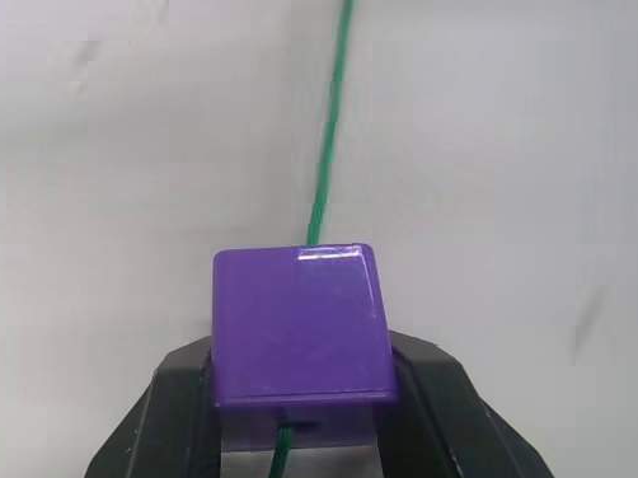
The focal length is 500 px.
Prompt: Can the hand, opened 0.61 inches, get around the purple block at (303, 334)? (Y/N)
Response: N

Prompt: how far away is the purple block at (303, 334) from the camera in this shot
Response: 8.0 centimetres

